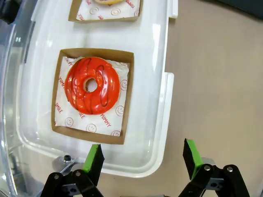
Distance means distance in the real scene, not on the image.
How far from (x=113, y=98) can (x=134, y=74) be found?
0.06m

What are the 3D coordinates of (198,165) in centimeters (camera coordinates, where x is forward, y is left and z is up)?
(9.6, -5.0, -4.8)

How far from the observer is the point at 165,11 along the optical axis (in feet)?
0.76

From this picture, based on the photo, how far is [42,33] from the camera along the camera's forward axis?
262 millimetres

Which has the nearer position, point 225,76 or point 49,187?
point 49,187

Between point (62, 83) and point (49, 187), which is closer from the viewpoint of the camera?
point (49, 187)

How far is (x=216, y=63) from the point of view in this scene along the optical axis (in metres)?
0.24

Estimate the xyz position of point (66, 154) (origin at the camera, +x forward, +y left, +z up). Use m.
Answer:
(0.247, 0.120, -0.099)

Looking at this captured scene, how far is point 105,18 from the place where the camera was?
0.802 ft

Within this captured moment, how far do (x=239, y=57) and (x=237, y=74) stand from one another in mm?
36

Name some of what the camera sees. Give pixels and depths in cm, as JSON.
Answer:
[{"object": "red donut", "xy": [92, 86], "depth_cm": 24.4}]

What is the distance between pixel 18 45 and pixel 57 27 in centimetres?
9.2

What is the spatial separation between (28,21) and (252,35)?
0.49 meters

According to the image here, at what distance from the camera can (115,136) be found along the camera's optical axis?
24.5 cm

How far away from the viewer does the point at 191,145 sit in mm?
122

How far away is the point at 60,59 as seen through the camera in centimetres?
23.1

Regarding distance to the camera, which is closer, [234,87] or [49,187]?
[49,187]

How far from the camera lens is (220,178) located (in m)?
0.08
